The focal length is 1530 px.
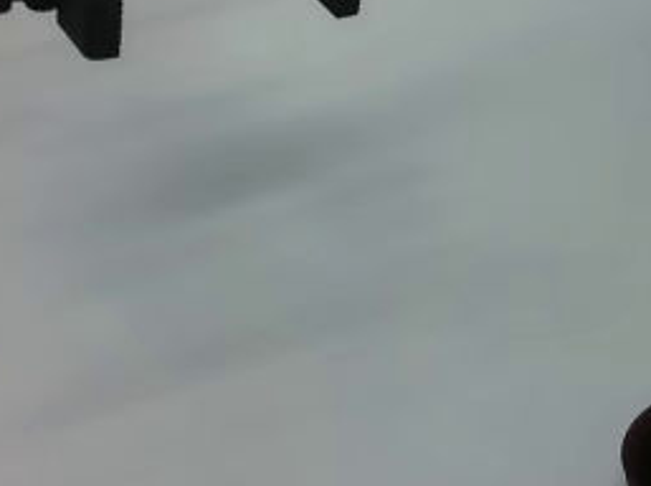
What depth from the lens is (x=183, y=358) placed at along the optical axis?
18.87 inches

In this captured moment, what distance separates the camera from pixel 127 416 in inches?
18.00

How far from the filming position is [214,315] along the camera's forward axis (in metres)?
0.497

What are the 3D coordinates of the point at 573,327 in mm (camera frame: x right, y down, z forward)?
(74, 26, 455)

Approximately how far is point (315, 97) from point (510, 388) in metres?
0.232

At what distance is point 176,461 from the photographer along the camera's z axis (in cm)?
43.3

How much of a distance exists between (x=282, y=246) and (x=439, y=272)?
0.061 meters

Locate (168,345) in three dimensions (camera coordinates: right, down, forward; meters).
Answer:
(-0.048, 0.032, 0.487)

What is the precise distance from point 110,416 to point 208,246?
96 millimetres

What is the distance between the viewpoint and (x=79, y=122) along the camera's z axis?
0.649 meters

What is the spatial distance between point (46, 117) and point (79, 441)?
0.241m

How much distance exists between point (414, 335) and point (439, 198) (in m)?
0.086

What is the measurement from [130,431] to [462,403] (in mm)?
95

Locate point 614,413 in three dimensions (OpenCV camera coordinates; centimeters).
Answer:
(7.9, 4.7, 41.5)

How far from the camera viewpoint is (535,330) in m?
0.458

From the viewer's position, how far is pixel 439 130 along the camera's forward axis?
0.589 metres

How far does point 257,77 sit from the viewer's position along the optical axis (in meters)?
0.664

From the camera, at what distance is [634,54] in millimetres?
622
